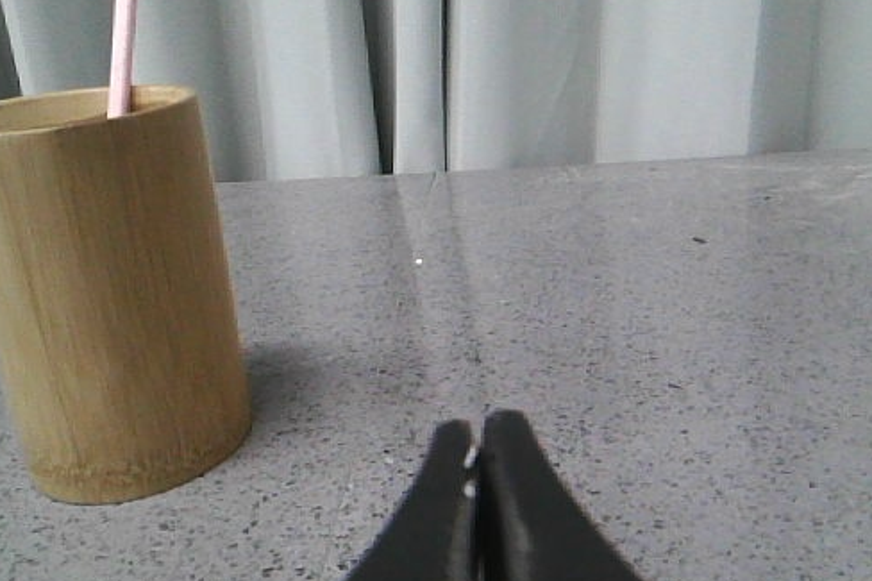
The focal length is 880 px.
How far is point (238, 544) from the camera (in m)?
0.274
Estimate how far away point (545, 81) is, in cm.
68.9
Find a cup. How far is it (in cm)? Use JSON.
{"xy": [84, 213], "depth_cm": 26.5}
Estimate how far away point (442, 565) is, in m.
0.078
